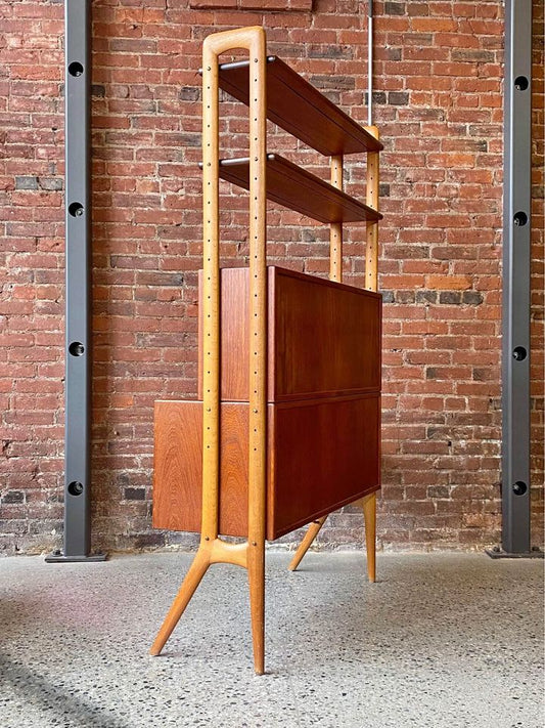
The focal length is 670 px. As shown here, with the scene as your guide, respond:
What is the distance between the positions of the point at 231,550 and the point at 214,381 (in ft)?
1.57

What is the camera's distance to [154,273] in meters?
3.09

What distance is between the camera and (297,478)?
6.54ft

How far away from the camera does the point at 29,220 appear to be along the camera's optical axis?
3051mm

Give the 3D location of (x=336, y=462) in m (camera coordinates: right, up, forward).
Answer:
(0.21, -0.33, 2.24)

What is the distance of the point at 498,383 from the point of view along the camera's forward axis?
3.17 meters

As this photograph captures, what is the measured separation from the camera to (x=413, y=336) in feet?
10.3

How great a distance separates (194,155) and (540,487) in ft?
7.34

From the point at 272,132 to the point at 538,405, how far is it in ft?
5.84

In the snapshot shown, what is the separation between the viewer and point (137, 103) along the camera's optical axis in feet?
10.1

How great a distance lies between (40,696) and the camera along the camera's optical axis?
68.8 inches

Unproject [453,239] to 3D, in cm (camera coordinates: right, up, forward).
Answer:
(85, 59, 316)

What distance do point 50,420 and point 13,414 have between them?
0.17 metres

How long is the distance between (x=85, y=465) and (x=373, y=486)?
1.29 m

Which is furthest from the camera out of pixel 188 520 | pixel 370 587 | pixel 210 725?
pixel 370 587

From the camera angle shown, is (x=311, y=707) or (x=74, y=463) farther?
(x=74, y=463)

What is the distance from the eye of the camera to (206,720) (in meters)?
1.63

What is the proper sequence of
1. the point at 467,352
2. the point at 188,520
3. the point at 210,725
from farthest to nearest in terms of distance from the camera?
the point at 467,352
the point at 188,520
the point at 210,725

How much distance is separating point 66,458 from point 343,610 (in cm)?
138

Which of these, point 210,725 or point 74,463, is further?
point 74,463

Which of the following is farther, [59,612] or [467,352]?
[467,352]

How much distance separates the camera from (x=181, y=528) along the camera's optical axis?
2.00 m

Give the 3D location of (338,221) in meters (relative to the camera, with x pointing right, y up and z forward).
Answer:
(0.27, 0.58, 2.75)
